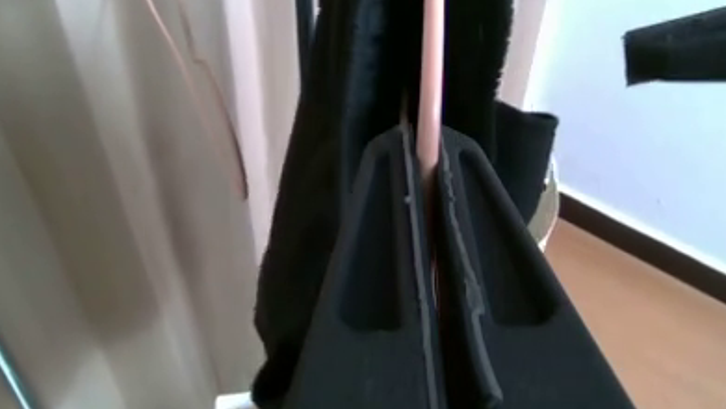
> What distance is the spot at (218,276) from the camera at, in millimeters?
1070 millimeters
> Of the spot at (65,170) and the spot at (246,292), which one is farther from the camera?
the spot at (246,292)
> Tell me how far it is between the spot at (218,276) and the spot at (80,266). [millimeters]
265 millimeters
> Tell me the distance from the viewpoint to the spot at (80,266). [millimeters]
846 millimeters
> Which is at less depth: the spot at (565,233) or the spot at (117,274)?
the spot at (117,274)
